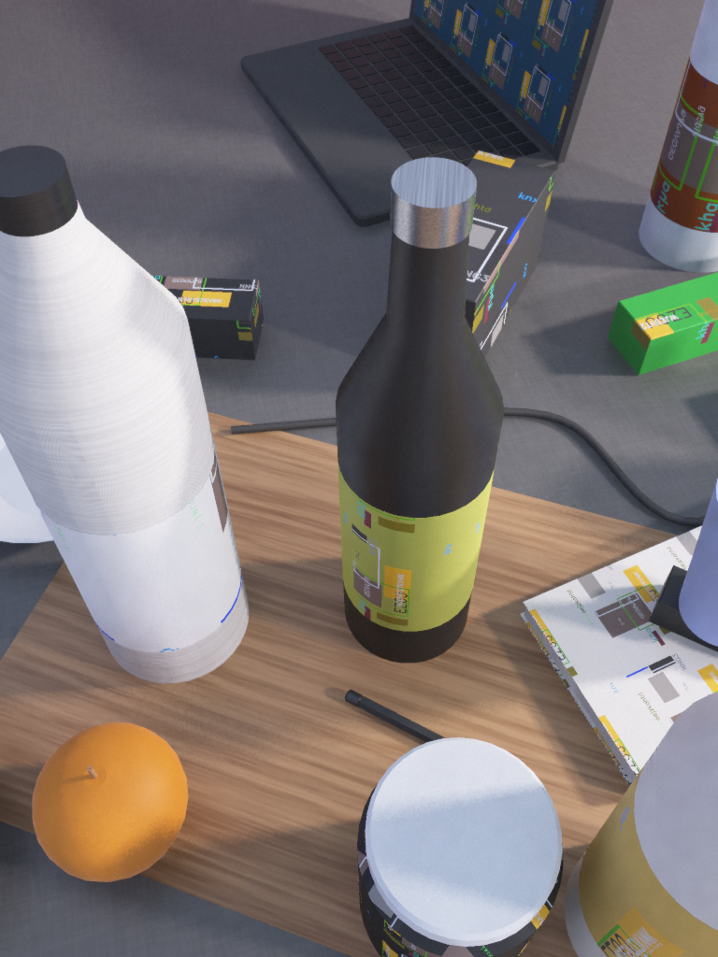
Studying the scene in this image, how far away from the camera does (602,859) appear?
374mm

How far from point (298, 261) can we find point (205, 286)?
0.364 feet

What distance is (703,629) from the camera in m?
0.488

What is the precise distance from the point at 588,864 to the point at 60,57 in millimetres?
942

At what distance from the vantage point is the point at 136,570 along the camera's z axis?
42.6 centimetres

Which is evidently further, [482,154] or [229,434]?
[482,154]

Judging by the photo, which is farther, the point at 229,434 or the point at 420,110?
the point at 420,110

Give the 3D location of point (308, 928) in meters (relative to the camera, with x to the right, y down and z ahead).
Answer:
(-0.025, 0.223, 0.444)

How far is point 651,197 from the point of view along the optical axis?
73.8cm

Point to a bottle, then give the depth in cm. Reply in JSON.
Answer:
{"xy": [418, 431], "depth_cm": 37.4}

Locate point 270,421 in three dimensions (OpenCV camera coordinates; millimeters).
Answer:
(-64, -41, 648)

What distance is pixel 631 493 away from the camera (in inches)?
23.71

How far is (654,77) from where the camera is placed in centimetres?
93.0

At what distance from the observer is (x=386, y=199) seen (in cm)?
78.7

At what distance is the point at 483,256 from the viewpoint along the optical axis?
62.0cm

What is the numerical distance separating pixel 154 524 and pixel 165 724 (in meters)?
0.160

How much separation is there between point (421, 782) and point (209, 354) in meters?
0.403

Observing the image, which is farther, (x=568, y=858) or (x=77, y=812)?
(x=568, y=858)
